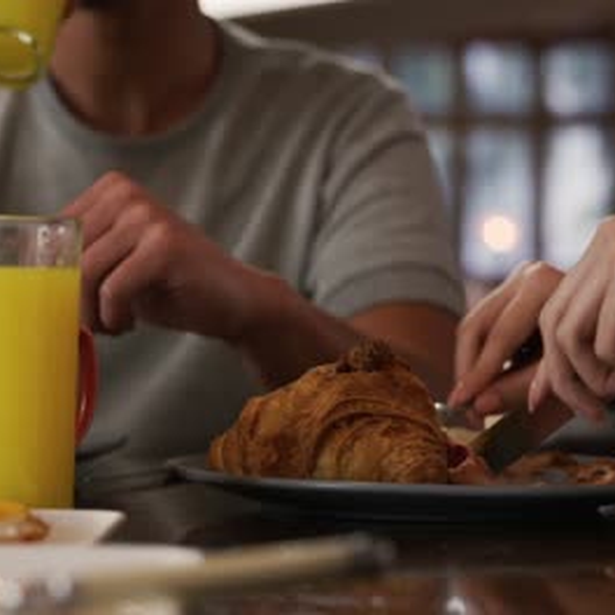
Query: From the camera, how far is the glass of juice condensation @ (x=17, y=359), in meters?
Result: 1.215 m
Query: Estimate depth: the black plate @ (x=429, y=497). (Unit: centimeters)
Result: 119.7 cm
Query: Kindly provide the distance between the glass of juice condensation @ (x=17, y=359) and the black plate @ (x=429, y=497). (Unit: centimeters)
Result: 20.6 cm
